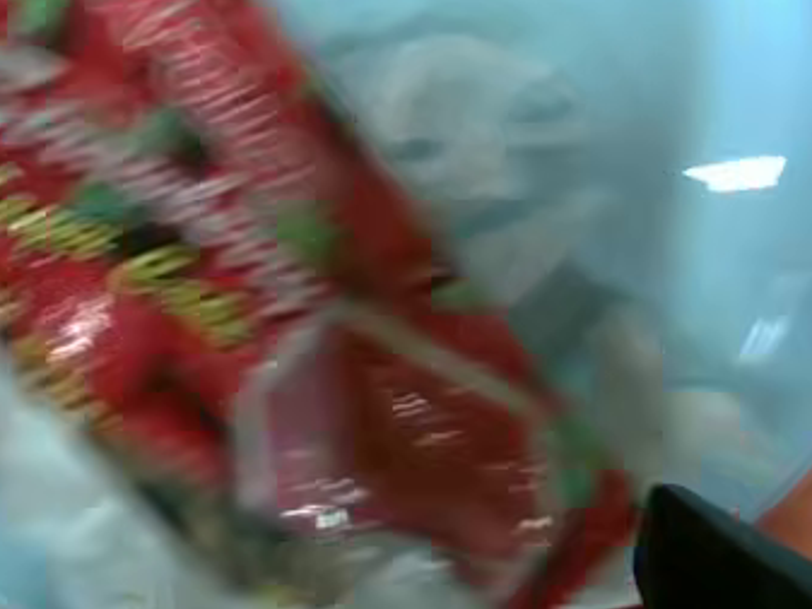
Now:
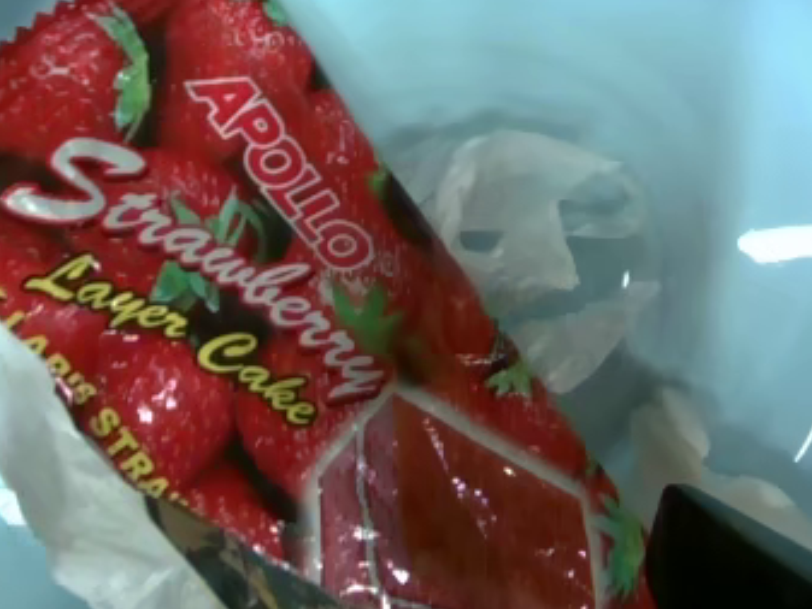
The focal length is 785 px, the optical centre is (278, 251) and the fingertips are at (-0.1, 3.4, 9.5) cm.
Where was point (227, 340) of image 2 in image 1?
[152, 258]
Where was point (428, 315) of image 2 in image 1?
[365, 229]
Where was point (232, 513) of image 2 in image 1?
[166, 440]
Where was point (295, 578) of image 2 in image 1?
[232, 513]
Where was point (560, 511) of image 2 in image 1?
[508, 426]
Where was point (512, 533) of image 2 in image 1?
[458, 450]
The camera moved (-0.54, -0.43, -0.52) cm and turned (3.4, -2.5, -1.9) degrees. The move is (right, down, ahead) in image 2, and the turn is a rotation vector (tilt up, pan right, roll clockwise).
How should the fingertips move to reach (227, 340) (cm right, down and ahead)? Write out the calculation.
Match in image 1: (152, 258)
Lens distortion: small
Without the rotation = (152, 258) rotated by (-3.4, 2.5, 1.9) degrees = (186, 301)
Shift in x = 186 - 227 = -41 px
Pixels from centre = 186 - 278 = -92 px
Depth = (focal length * move right - pixels from centre * move ahead) / shift = (785 * (-0.54) - (-92) * (-0.52)) / (-41) = (-423.9 - 47.84) / (-41) = -471.74 / (-41) = 11.5 cm
Right of the camera = (x - centre x) * depth / focal length = (227 - 278) * 11.5 / 785 = -0.7 cm
Down from the camera = (y - centre y) * depth / focal length = (340 - 251) * 11.5 / 785 = 1.3 cm
From the fingertips = (right, down, depth) - fingertips = (-0.7, 1.3, 11.5) - (-0.1, 3.4, 9.5) = (-0.6, -2.1, 2.0) cm
Between the fingers? no
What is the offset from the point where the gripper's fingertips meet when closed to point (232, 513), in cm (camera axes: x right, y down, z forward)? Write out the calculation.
Match in image 1: (166, 440)
Lens distortion: small
Without the rotation = (166, 440) rotated by (-3.4, 2.5, 1.9) degrees = (192, 486)
Shift in x = 192 - 232 = -40 px
Pixels from centre = 192 - 278 = -86 px
Depth = (focal length * move right - pixels from centre * move ahead) / shift = (785 * (-0.54) - (-86) * (-0.52)) / (-40) = (-423.9 - 44.72) / (-40) = -468.62 / (-40) = 11.7 cm
Right of the camera = (x - centre x) * depth / focal length = (232 - 278) * 11.7 / 785 = -0.7 cm
Down from the camera = (y - centre y) * depth / focal length = (513 - 251) * 11.7 / 785 = 3.9 cm
From the fingertips = (right, down, depth) - fingertips = (-0.7, 3.9, 11.7) - (-0.1, 3.4, 9.5) = (-0.6, 0.5, 2.2) cm
Between the fingers? no
